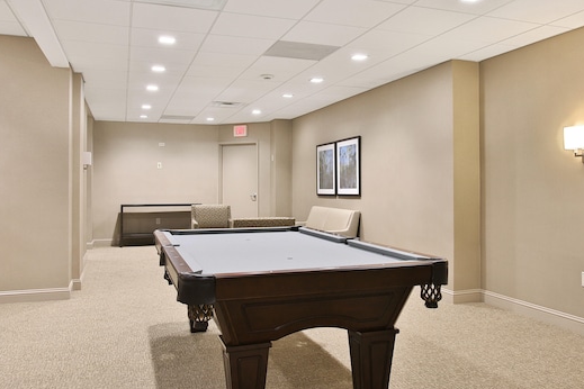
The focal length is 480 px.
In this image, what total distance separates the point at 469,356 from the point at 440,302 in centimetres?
160

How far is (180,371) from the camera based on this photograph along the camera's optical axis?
313 cm

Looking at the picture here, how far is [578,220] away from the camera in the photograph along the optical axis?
4025mm

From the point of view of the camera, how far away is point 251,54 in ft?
16.1

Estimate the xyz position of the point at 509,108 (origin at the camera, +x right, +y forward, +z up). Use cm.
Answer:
(213, 472, 84)

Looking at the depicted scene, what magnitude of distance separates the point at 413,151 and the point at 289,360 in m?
3.20

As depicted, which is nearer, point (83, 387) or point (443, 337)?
point (83, 387)

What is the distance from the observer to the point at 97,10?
3.68m

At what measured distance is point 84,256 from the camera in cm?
783

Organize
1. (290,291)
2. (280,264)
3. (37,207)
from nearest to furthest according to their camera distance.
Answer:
(290,291), (280,264), (37,207)

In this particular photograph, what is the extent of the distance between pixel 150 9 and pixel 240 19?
0.70m

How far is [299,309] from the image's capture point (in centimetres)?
240

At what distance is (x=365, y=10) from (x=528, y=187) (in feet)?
7.52

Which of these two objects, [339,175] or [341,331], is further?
[339,175]

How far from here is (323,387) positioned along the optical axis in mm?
2870

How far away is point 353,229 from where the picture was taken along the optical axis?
6811mm

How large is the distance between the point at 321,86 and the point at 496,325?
12.2ft

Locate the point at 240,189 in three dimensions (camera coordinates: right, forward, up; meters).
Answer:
(-1.14, 10.54, 0.11)

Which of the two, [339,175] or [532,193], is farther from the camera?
[339,175]

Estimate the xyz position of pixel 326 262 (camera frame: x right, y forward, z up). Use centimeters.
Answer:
(20, 274, -39)

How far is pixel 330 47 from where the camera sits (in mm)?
4666

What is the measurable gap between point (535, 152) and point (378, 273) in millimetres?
2850

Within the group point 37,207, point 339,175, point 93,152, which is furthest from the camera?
point 93,152
